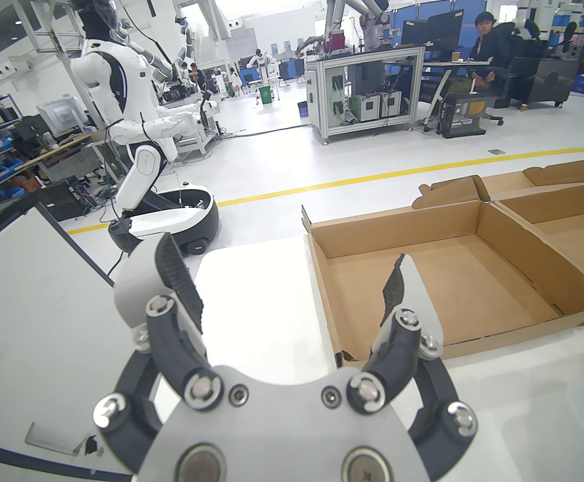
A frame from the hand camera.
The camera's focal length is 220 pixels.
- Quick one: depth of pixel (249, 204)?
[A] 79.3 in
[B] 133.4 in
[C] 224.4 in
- A
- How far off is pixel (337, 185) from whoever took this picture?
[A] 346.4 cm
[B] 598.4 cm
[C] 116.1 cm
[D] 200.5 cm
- D
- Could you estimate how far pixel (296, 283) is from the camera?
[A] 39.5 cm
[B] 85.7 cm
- A
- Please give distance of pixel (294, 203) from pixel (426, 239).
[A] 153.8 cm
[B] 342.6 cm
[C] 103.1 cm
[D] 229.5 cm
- A
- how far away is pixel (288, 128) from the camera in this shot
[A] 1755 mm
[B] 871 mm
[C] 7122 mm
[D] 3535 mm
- D
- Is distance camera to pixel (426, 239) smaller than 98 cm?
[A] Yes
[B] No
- A
